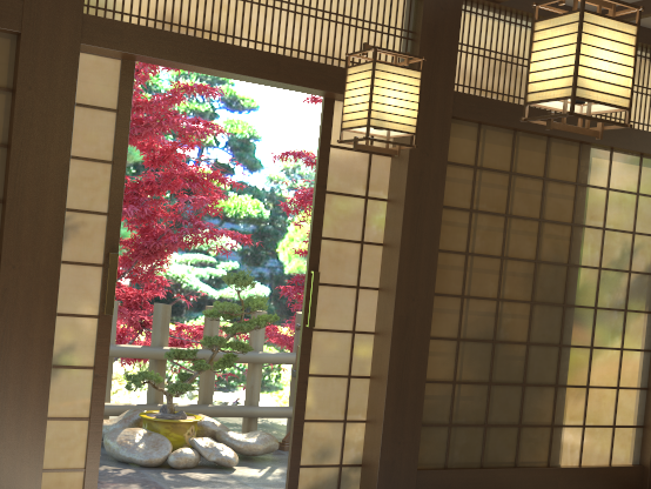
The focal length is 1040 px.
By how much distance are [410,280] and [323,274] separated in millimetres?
478

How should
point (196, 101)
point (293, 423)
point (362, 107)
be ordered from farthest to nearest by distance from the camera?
point (196, 101) → point (293, 423) → point (362, 107)

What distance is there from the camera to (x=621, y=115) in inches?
255

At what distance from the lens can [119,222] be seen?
5.17 metres

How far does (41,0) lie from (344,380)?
2.48m

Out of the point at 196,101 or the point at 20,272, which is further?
the point at 196,101

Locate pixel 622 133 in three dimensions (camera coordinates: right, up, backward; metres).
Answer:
(1.84, 0.69, -6.37)

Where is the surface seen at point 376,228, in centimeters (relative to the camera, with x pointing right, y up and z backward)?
(29, 9, -583)

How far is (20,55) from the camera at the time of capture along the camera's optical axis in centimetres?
476

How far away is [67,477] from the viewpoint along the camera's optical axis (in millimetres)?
5093

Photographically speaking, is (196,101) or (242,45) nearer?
(242,45)

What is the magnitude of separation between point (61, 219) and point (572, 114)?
2752 mm

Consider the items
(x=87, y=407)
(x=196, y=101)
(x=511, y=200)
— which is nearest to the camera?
(x=87, y=407)

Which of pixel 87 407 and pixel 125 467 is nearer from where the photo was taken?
pixel 87 407

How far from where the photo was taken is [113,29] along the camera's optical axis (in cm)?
494

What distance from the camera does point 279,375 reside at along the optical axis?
39.8 ft

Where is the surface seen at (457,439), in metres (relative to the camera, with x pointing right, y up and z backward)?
(0.77, -1.13, -5.99)

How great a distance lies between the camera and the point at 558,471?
247 inches

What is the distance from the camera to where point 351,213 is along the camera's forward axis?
576 cm

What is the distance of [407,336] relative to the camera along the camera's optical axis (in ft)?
18.7

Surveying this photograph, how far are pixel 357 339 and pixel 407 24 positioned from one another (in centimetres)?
175

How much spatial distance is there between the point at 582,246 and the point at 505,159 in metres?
0.79

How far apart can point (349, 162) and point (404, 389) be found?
128 centimetres
